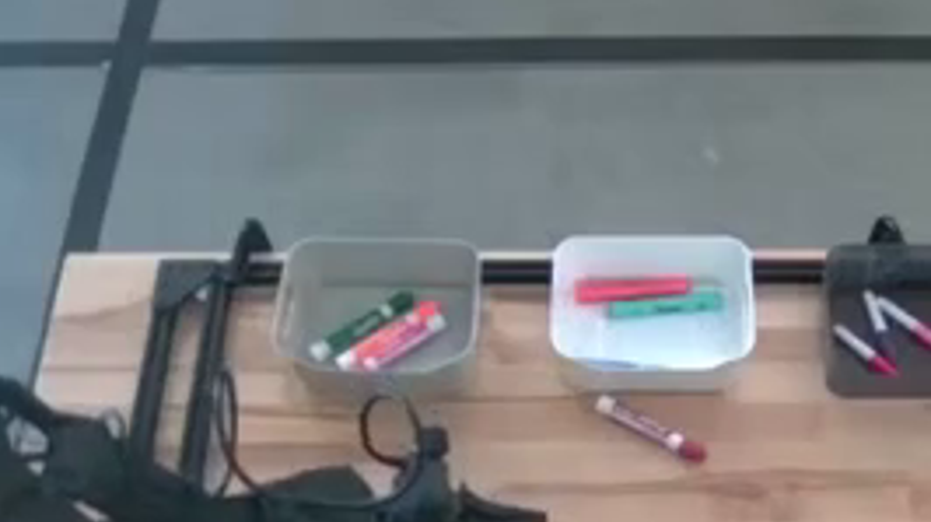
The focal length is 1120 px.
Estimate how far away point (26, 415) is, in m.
0.74
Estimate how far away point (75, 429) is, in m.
0.72
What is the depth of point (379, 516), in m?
0.90
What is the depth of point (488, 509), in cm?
93.9
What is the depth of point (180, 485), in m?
0.81
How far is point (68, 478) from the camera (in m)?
0.71
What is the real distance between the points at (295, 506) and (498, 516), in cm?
18.6
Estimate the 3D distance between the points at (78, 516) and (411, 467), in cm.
25.6
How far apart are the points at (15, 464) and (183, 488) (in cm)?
11.0
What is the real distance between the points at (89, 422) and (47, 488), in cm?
5.0
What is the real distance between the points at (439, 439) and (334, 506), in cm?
15.4
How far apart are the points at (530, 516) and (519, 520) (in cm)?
1.1
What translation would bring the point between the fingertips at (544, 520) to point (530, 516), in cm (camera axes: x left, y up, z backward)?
1.1, 0.4, 0.9
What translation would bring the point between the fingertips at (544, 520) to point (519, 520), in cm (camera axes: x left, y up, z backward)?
2.0, 0.1, 1.5
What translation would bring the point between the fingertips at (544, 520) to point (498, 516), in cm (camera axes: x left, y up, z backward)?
3.8, 0.4, 1.5
